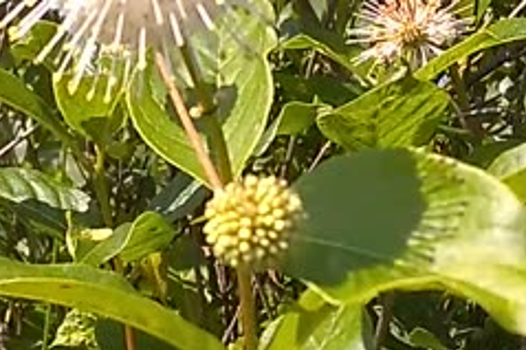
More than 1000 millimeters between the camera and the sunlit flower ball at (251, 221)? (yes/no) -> No.
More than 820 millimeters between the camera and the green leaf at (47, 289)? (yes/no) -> No.
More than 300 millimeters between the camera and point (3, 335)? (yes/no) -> Yes.
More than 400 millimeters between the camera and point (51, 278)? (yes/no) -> Yes.
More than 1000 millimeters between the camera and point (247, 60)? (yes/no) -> No.
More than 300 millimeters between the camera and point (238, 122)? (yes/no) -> Yes.
